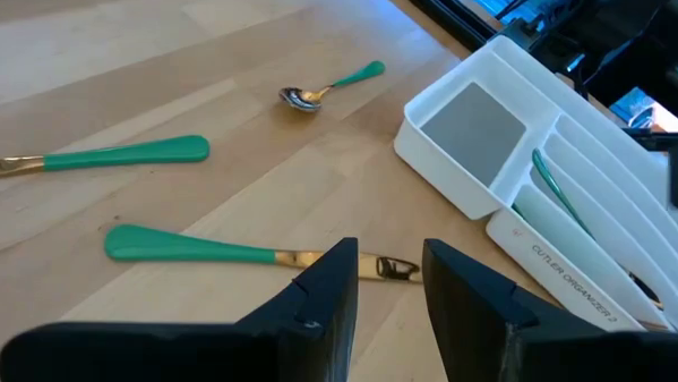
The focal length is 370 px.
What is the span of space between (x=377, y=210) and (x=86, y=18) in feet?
0.95

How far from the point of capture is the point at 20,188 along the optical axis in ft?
0.71

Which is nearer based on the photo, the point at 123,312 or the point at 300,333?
the point at 300,333

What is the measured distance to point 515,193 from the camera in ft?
1.05

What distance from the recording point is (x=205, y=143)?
0.28 meters

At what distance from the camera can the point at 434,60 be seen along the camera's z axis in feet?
1.61

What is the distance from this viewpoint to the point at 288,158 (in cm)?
30.5

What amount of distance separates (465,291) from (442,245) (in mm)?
27

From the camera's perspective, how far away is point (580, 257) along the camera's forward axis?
1.110 feet

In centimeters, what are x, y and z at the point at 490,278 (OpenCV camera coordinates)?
(3.1, 1.8, 7.5)

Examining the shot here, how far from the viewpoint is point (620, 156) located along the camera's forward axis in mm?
464

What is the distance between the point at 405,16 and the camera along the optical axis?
0.53 meters

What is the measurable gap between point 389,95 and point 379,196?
144 mm

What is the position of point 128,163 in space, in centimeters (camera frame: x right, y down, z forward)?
(-14.3, -1.8, 25.0)

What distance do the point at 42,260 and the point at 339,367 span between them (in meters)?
0.21

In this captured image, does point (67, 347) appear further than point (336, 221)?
No

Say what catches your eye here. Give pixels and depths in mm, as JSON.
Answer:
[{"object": "tray", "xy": [455, 178], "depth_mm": 320}]

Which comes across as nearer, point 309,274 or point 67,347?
point 67,347
